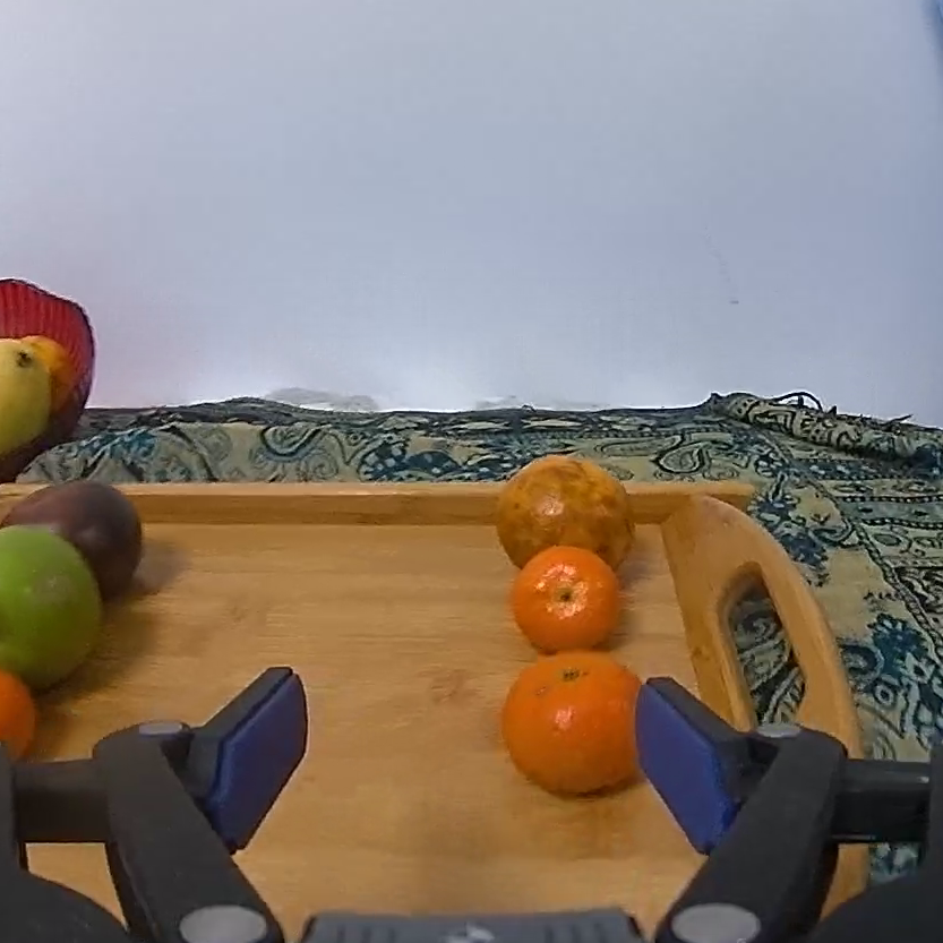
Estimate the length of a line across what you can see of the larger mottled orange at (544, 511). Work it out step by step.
Actual span: about 4.9 cm
Opposite edges: (496, 511), (629, 511)
Apparent span = 629 - 496 = 133 px
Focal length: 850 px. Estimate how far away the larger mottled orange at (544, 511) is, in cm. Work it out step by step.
Distance = focal length * actual span / apparent span = 850 * 4.9 / 133 = 31.3 cm
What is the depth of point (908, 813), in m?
0.08
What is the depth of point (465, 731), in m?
0.25
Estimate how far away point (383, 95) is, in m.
0.59
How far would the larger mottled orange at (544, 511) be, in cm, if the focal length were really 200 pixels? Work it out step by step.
Distance = focal length * actual span / apparent span = 200 * 4.9 / 133 = 7.4 cm
